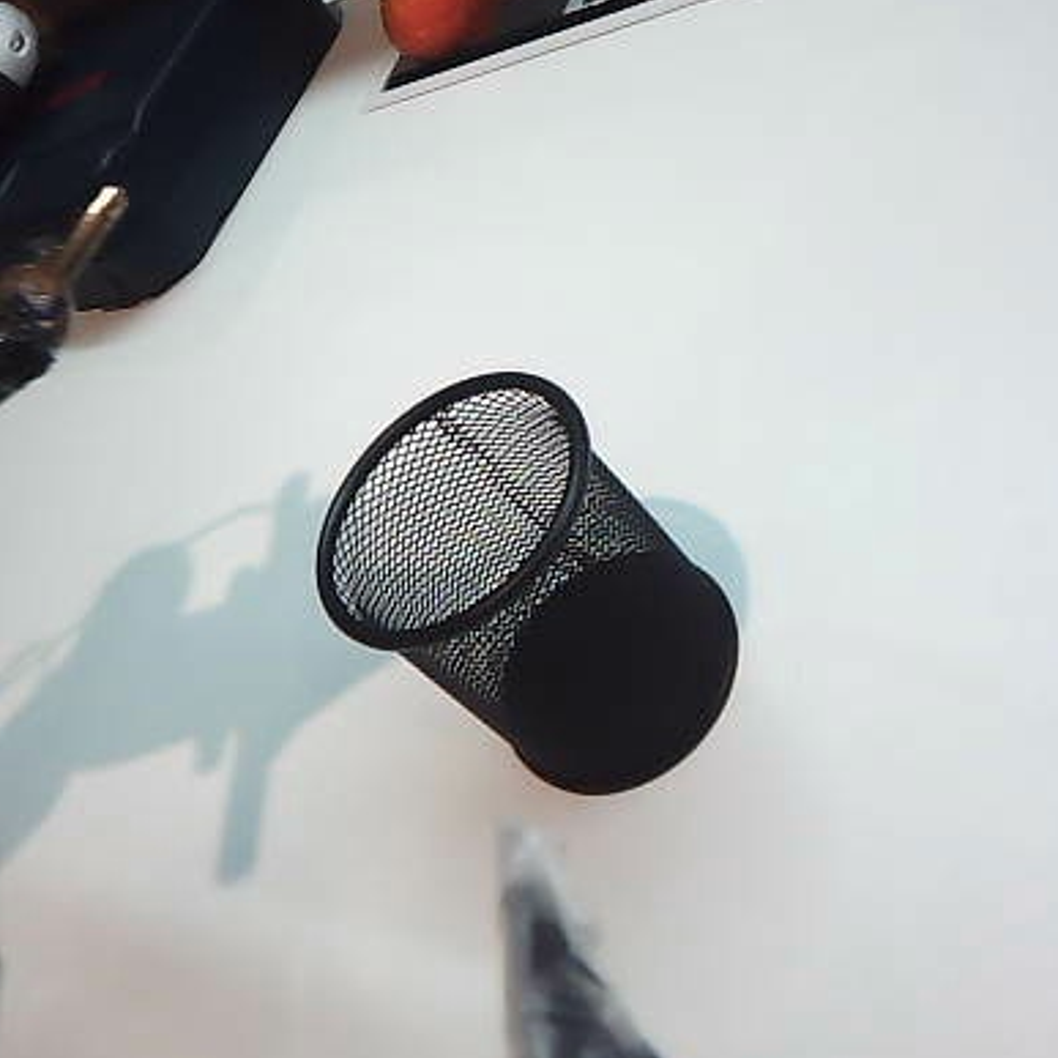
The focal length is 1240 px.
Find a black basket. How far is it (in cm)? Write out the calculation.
Pixel: (485, 556)
Endpoints: (379, 438), (690, 749)
Span in the image = √((690 − 379)² + (749 − 438)²) = 440 px
Actual span ≈ 12.9 cm
Distance from the camera = focal length × actual span ÷ span in the image = 1240 × 12.9 ÷ 440 = 36.4 cm
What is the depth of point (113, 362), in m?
0.798
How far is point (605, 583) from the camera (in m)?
0.341
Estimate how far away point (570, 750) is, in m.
0.372
